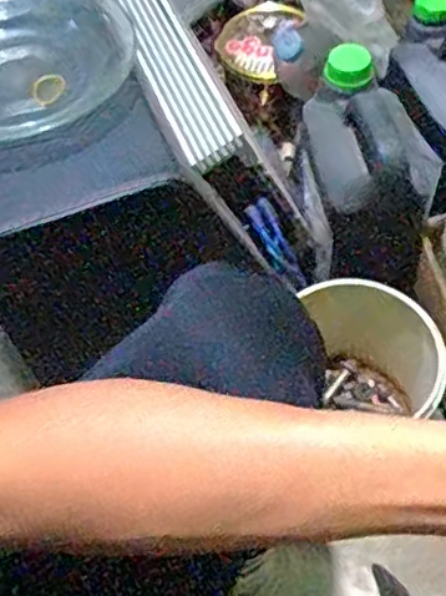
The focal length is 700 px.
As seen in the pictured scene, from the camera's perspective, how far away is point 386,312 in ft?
2.426

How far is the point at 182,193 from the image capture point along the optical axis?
0.583m

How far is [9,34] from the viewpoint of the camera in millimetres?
652

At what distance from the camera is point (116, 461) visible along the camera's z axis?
12.20 inches

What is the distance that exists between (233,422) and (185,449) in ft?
0.079

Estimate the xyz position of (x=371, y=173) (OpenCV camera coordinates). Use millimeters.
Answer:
(150, -125, 694)

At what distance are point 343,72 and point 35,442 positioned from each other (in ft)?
1.833

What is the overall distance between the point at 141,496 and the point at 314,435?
3.23 inches

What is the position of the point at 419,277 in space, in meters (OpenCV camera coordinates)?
(0.211, -0.022, 0.745)

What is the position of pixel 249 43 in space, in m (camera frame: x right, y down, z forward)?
(0.039, -0.368, 0.994)

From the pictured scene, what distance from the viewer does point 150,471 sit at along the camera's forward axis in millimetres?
309

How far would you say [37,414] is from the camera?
318 mm

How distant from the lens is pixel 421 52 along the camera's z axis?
0.779m

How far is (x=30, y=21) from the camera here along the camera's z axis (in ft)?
2.143

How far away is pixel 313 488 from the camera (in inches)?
11.38

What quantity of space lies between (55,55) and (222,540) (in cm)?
49.0
